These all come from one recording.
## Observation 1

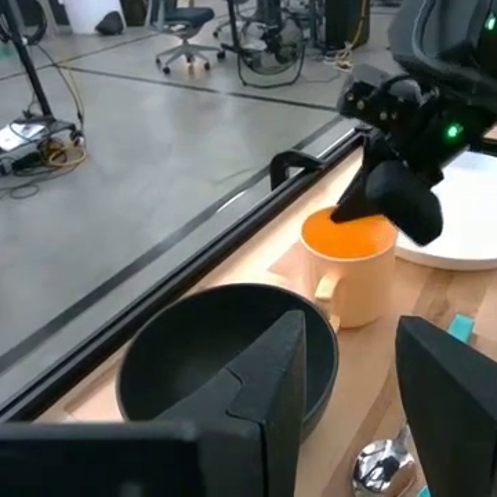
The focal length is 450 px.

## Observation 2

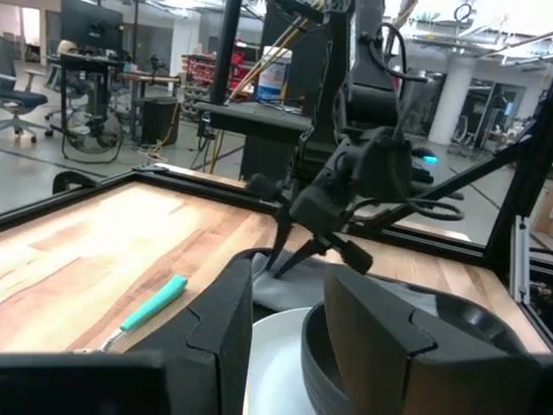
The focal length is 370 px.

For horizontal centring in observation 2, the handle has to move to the right.
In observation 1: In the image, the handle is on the right.
